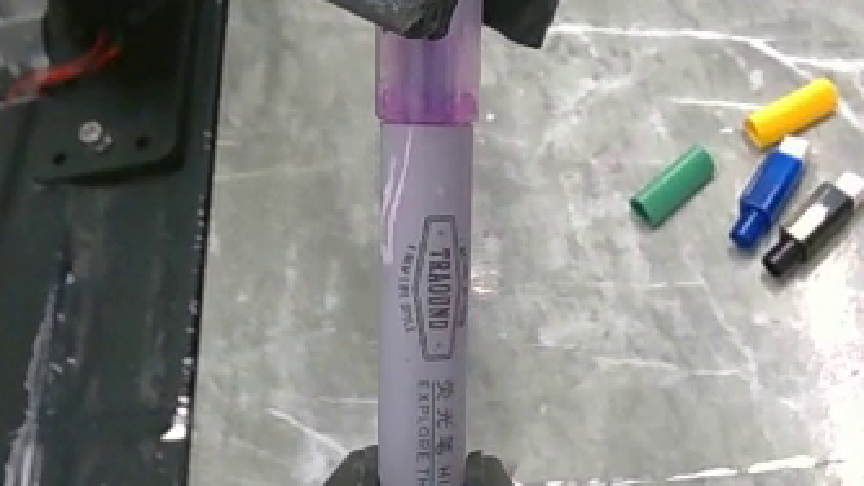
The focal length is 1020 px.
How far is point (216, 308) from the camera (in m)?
0.392
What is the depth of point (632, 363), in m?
0.338
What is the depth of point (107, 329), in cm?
39.8
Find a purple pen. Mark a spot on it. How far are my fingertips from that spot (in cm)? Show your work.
Where the fingertips would meet: pixel (422, 480), depth ≈ 14.9 cm
Purple pen: pixel (425, 76), depth ≈ 11.2 cm
Ahead = object depth - fingertip depth = 11.2 - 14.9 = -3.7 cm
Right of the fingertips ≈ 0.2 cm
Down from the fingertips ≈ -4.9 cm
Straight-line distance = sqrt(ahead^2 + right^2 + down^2) = sqrt((-3.7)^2 + 0.2^2 + (-4.9)^2) = 6.1 cm
